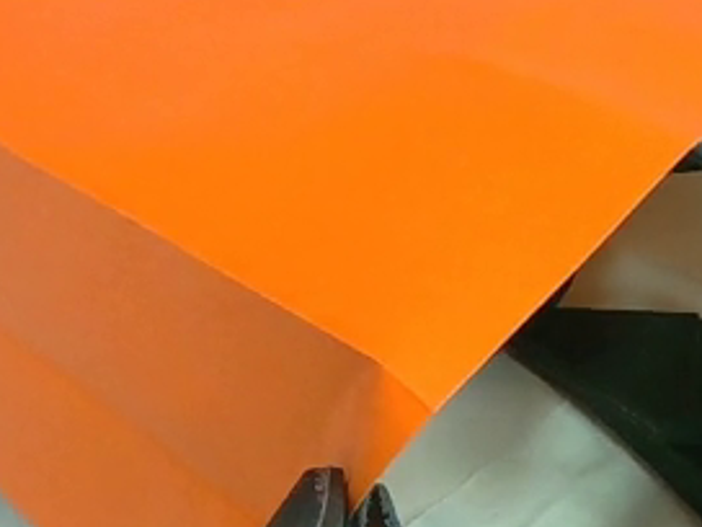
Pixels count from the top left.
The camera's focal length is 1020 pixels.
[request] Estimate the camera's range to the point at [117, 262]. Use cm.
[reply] 16.8 cm.
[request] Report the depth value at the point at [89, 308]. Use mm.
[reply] 181 mm.
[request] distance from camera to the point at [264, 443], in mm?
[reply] 153 mm.
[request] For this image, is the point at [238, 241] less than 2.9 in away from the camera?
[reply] No.
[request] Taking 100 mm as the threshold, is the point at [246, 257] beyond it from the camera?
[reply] Yes.
